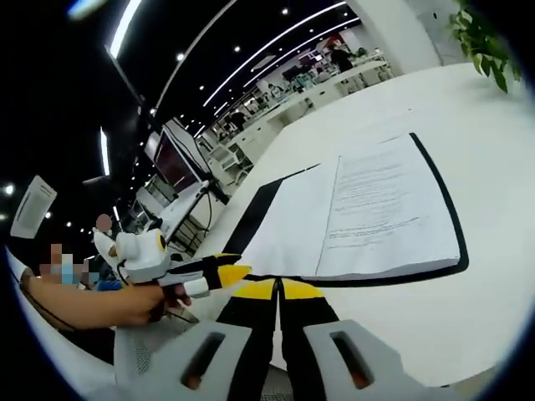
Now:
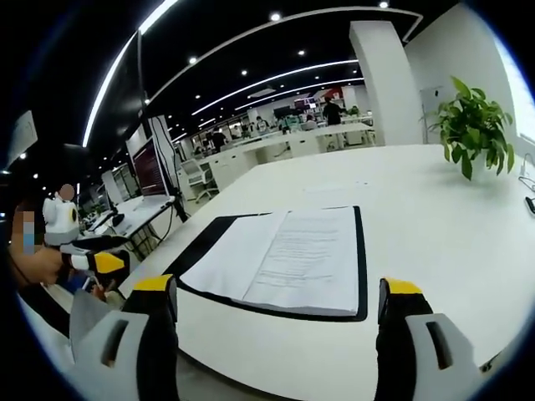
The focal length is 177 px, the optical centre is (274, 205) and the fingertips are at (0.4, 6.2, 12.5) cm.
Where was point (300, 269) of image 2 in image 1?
[377, 218]
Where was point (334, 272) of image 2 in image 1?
[421, 212]
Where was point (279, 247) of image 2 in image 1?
[343, 197]
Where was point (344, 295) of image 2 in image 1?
[442, 238]
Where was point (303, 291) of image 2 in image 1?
[391, 245]
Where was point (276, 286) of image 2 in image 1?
[354, 246]
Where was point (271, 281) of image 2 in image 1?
[346, 241]
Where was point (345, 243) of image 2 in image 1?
[419, 174]
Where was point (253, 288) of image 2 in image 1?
[326, 257]
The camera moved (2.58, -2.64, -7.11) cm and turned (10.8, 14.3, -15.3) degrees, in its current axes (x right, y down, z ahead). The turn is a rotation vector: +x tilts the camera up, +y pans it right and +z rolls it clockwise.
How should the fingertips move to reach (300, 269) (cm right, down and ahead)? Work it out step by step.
In image 1: (377, 218)
Lens distortion: too large to triangulate
Estimated depth ≈ 30.0 cm
Right of the camera ≈ 4.7 cm
Down from the camera ≈ 11.5 cm
Offset = (right, down, depth) − fingertips = (4.7, 11.5, 30.0) − (0.4, 6.2, 12.5) = (4.3, 5.3, 17.5) cm
Between the fingers? no
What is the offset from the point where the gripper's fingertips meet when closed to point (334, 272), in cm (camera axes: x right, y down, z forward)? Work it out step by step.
In image 1: (421, 212)
Lens distortion: too large to triangulate
Estimated depth ≈ 26.8 cm
Right of the camera ≈ 10.1 cm
Down from the camera ≈ 11.3 cm
Offset = (right, down, depth) − fingertips = (10.1, 11.3, 26.8) − (0.4, 6.2, 12.5) = (9.7, 5.1, 14.3) cm
Between the fingers? no
